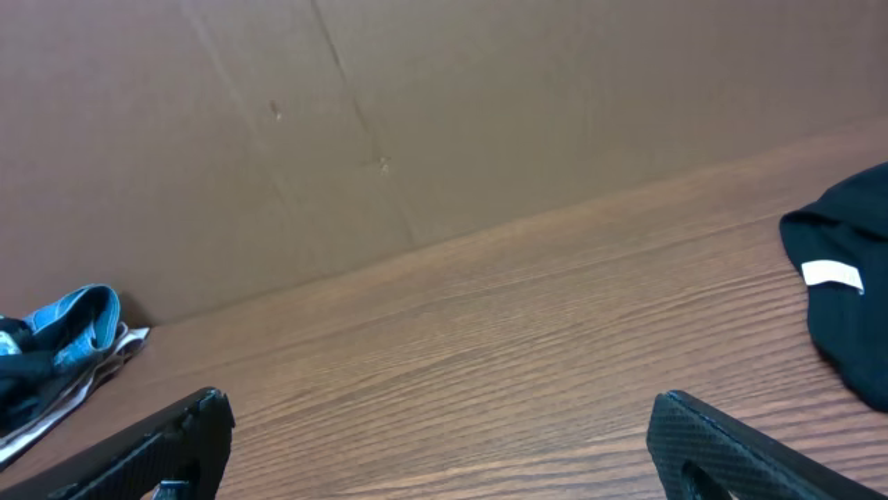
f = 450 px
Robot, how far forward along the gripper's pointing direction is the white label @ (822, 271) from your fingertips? ~9.0 in
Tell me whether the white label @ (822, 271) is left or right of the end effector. right
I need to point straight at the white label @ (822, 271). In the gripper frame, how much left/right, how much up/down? 11.2 in right, 3.3 in down
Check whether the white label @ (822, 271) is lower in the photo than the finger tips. no
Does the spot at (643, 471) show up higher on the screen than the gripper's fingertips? no
